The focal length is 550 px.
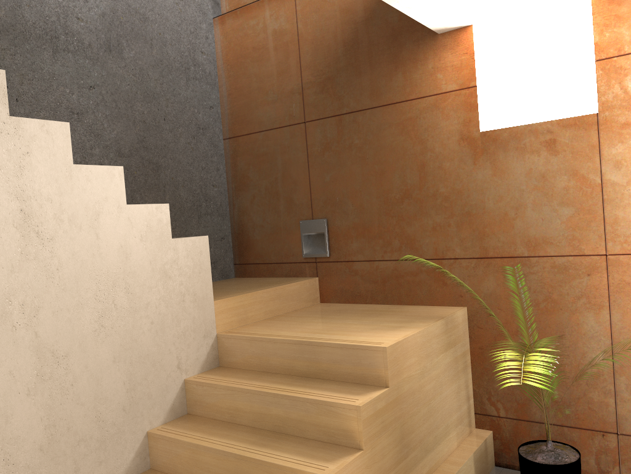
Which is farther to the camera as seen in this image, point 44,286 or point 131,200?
point 131,200

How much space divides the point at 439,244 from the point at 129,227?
1.76 m

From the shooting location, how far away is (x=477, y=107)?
309 cm

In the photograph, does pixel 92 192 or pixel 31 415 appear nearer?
pixel 31 415

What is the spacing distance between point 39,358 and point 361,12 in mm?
2690

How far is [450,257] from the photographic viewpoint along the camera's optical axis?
10.6 ft

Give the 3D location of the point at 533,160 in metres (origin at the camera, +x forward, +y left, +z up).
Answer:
(2.93, -1.17, 0.41)

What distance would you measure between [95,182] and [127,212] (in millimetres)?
204

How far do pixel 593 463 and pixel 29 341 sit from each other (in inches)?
110

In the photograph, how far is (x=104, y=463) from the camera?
7.92 ft

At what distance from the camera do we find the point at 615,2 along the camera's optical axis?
266cm

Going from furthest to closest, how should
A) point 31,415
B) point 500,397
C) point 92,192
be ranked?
point 500,397
point 92,192
point 31,415

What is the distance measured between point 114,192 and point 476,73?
2.04 metres

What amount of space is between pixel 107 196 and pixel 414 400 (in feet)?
5.62

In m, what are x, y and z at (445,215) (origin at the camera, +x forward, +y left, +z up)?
(3.24, -0.77, 0.13)

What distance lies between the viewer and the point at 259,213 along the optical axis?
408cm

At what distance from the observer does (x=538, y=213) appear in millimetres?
2936

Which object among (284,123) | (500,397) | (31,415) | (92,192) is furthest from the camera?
(284,123)

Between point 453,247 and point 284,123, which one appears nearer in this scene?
point 453,247

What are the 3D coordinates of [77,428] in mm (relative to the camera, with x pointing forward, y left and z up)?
(2320, 1011, -812)

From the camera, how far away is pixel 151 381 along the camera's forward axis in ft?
8.65

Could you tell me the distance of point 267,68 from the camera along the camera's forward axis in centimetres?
394

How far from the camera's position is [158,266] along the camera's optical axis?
270 cm
